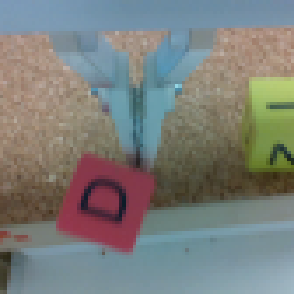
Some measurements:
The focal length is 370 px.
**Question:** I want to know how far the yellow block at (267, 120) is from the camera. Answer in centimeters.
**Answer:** The depth is 17.1 centimetres.

